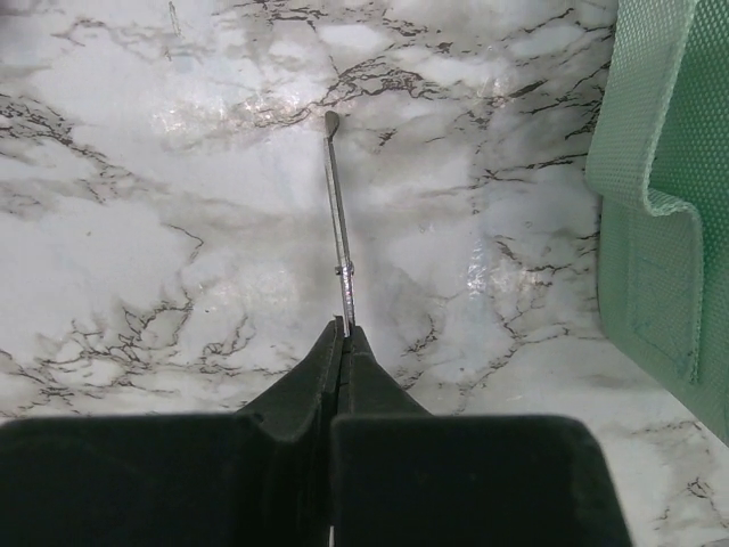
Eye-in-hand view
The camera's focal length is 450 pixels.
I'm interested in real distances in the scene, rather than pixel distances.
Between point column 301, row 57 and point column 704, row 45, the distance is 118 mm.
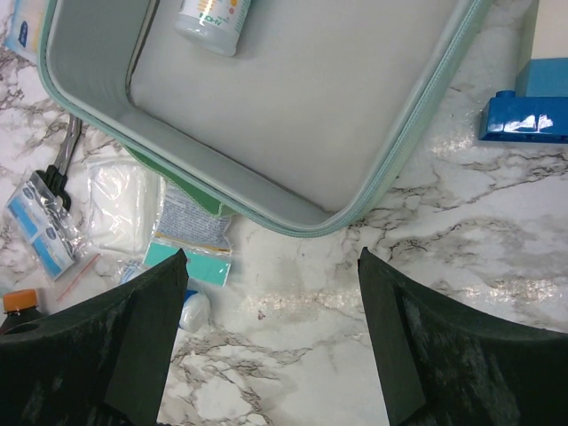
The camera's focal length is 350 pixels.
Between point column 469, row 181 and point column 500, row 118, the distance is 48 mm.
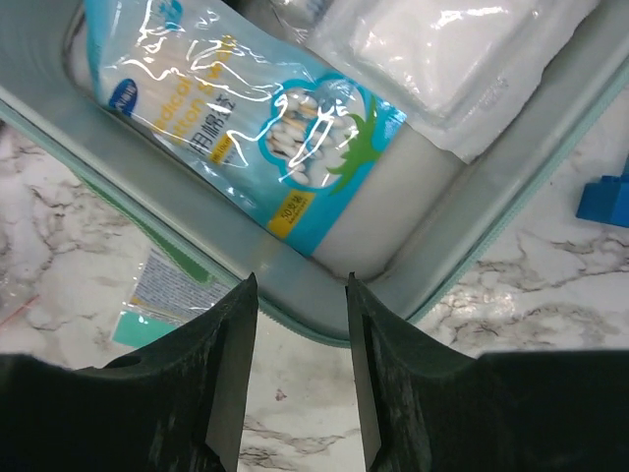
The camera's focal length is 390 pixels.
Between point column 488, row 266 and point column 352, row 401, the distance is 118 mm.
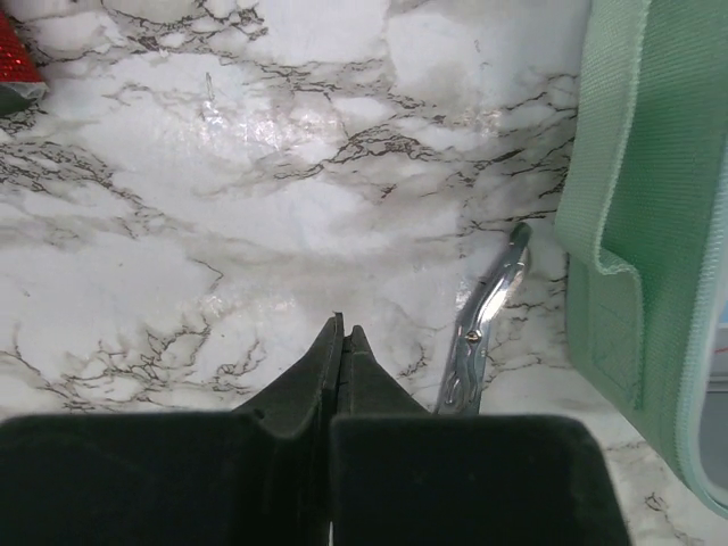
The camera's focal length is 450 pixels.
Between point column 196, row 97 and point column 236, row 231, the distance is 57 mm.
